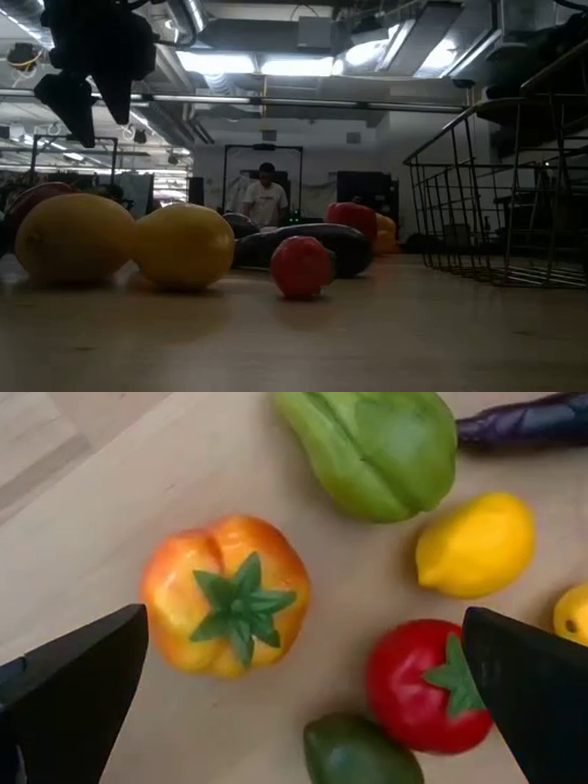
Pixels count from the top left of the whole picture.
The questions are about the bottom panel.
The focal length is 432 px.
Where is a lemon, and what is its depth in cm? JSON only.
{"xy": [474, 542], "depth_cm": 21.8}
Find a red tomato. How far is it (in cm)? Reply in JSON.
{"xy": [428, 685], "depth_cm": 20.9}
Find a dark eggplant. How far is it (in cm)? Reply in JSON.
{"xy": [583, 410], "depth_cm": 22.1}
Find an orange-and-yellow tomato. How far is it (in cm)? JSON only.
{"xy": [223, 592], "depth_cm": 18.0}
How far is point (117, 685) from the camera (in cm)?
8.9
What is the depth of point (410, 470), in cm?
19.4
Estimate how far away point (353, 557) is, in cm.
25.1
